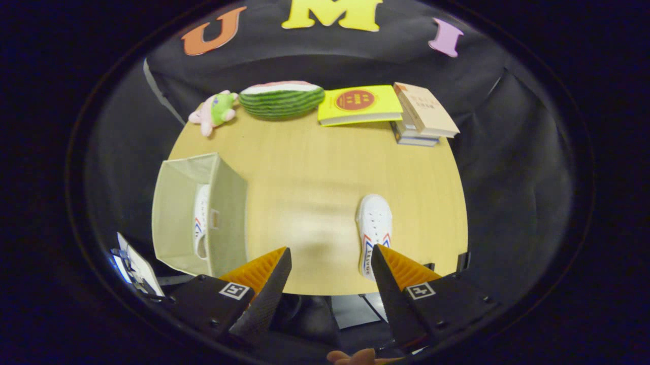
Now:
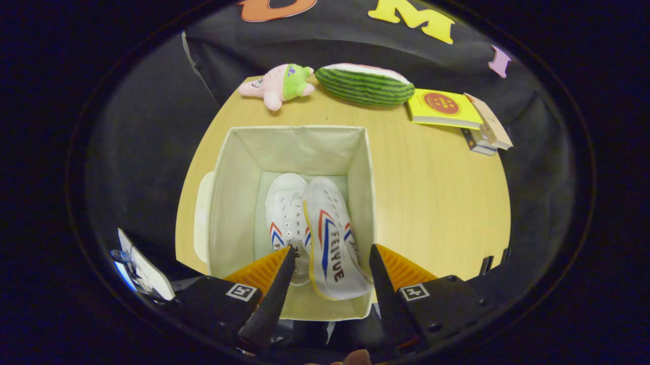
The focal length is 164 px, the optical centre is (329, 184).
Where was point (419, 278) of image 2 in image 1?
on the gripper
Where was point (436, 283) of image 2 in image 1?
on the gripper
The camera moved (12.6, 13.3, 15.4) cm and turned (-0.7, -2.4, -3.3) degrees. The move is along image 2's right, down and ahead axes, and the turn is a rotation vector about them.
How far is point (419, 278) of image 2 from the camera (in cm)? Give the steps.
Match in image 1: it moves with the camera, so can't triangulate
Depth: about 7.6 cm
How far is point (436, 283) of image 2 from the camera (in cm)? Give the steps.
Match in image 1: it moves with the camera, so can't triangulate
Depth: about 5.8 cm
